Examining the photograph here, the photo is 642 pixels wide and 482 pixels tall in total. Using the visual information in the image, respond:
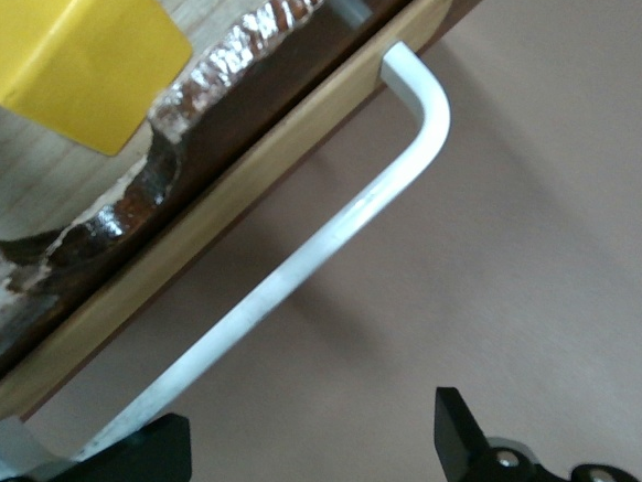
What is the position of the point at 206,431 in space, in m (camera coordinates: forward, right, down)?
(0.264, -0.070, 0.118)

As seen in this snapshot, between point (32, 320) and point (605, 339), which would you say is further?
point (605, 339)

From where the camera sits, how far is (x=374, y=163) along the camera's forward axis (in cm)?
26.8

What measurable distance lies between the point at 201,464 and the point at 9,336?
184 mm

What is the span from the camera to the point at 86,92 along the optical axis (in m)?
0.18

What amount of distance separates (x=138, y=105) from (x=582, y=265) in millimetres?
256

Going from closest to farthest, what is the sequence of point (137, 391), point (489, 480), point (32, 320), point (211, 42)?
point (489, 480), point (32, 320), point (211, 42), point (137, 391)

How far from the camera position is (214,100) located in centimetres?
9.8

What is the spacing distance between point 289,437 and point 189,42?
8.77 inches

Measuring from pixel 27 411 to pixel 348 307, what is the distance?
163mm

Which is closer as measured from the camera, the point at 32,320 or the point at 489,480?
the point at 489,480

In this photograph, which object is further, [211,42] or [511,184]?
[511,184]

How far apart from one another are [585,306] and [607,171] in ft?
0.27

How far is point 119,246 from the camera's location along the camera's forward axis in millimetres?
115

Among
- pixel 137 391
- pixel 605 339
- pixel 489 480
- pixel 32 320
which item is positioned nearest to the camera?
pixel 489 480

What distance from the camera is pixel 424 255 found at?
259 millimetres

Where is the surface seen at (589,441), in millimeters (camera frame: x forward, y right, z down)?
(236, 154, 115)

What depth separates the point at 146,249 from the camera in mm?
134

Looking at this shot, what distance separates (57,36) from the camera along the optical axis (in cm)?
15.3

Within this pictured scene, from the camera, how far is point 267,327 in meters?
0.27

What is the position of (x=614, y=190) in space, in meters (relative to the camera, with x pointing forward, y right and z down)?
(0.248, 0.176, -0.030)

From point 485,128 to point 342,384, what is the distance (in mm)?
180

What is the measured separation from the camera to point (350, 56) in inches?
5.30
